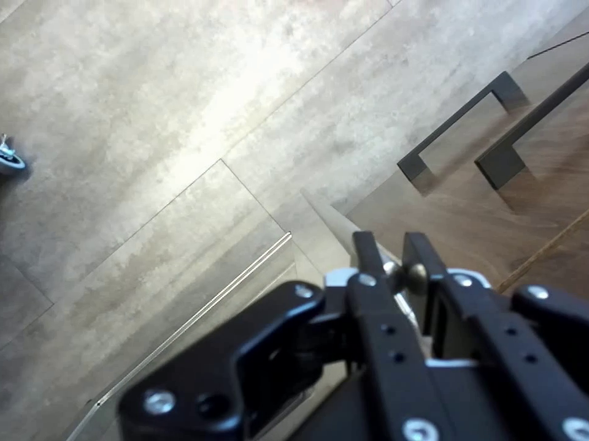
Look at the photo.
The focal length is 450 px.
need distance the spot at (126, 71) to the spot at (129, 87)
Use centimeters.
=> It comes to 3.0cm.
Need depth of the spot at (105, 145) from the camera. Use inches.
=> 35.3in from the camera.
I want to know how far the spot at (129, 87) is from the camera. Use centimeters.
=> The depth is 88.5cm.
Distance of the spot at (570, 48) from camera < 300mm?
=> no
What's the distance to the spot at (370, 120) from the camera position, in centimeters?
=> The depth is 90.9cm.
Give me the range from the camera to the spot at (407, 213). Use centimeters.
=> It's roughly 55.9cm from the lens.
